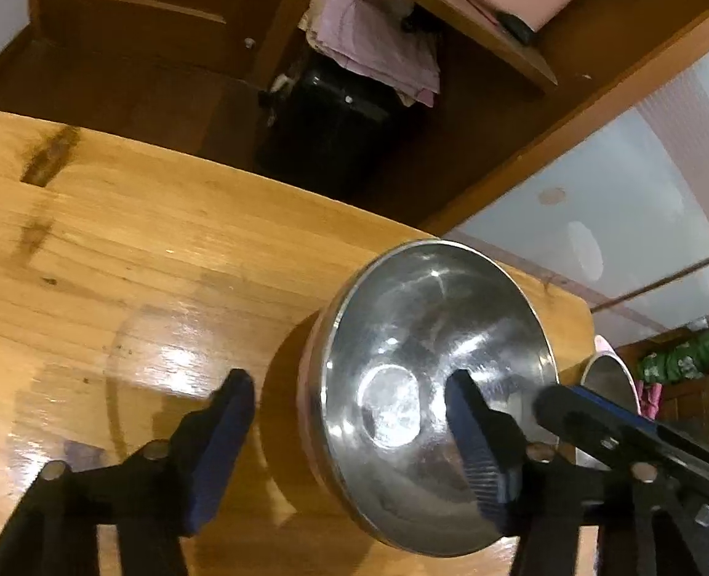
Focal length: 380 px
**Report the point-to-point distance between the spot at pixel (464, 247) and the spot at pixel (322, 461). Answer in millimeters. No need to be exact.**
97

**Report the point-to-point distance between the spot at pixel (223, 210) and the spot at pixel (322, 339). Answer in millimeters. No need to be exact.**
103

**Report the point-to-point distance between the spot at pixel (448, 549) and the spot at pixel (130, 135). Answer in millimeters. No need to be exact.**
1098

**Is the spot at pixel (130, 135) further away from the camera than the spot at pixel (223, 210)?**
yep

